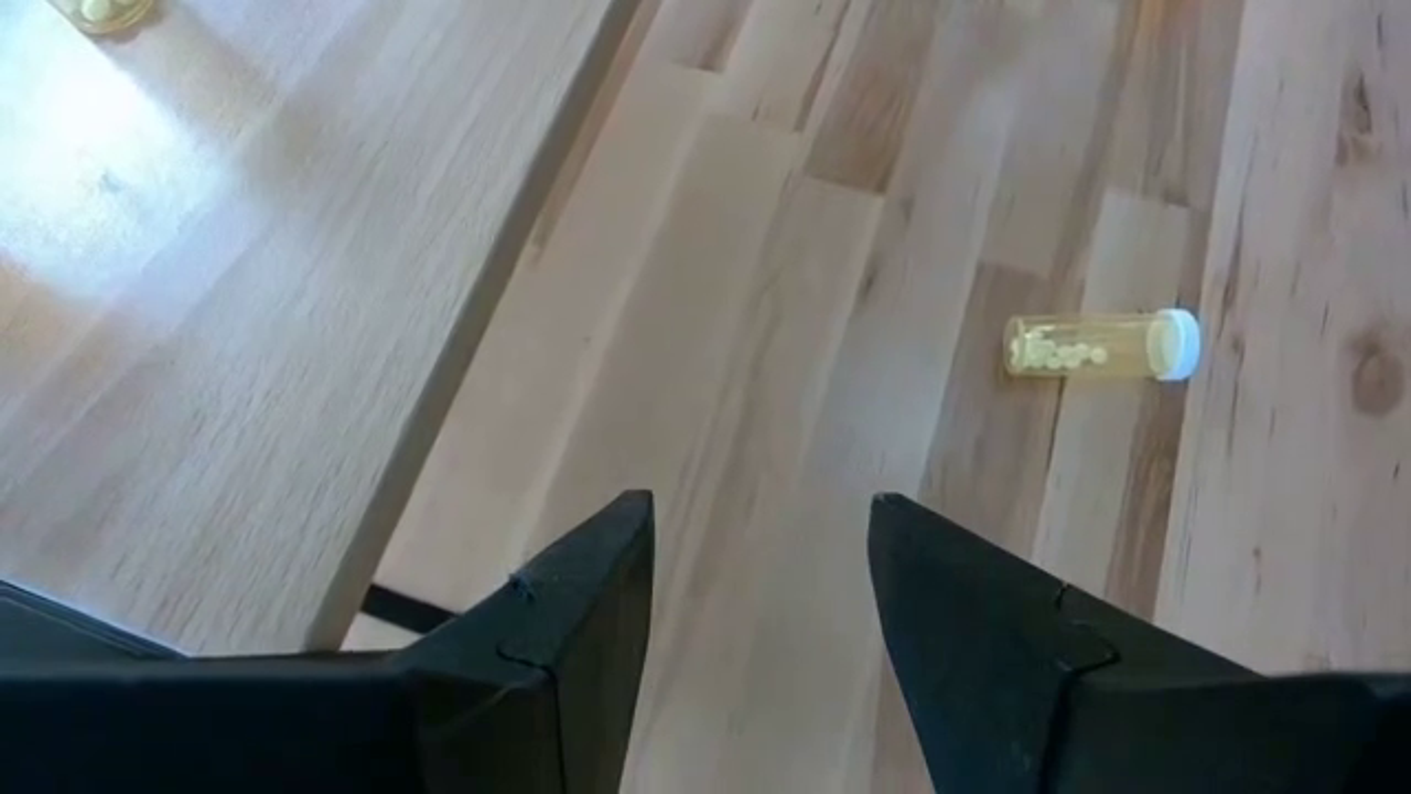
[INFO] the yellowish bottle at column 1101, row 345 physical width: 0.025 m.
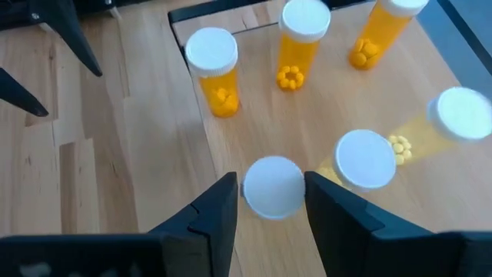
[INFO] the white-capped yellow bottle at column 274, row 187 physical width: 0.026 m.
